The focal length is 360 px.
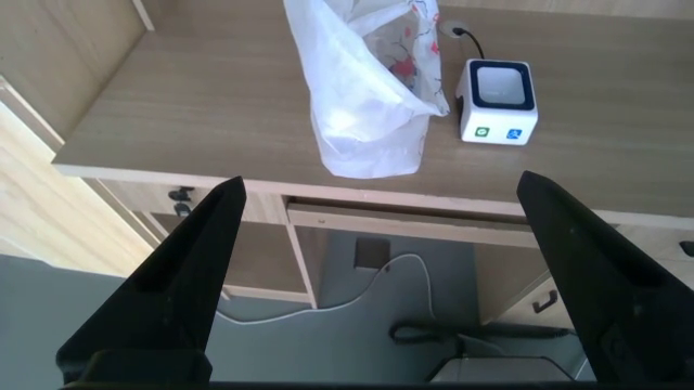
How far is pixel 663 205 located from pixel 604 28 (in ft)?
1.394

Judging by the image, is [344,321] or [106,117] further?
[344,321]

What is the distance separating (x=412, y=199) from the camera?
48.5cm

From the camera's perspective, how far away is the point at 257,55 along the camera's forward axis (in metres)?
0.639

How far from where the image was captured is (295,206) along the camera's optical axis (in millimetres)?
578

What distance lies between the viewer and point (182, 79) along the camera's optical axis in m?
0.602

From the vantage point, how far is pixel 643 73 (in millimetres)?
628

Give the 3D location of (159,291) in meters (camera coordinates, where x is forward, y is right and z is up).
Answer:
(0.083, -0.044, -0.021)

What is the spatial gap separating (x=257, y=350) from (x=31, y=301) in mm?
778

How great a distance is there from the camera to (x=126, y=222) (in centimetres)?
73.0

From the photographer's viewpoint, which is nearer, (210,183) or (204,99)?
(210,183)

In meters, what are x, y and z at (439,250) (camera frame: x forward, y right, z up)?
(1.201, 0.308, -0.158)

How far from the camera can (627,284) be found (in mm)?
80

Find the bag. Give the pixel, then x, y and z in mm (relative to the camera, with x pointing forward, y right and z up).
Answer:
(364,99), at (377, 18, 110)

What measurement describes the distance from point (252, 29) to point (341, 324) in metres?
0.817

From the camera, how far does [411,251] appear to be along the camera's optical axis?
120.0 cm

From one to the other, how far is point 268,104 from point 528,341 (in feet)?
3.273

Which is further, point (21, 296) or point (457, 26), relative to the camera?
point (21, 296)
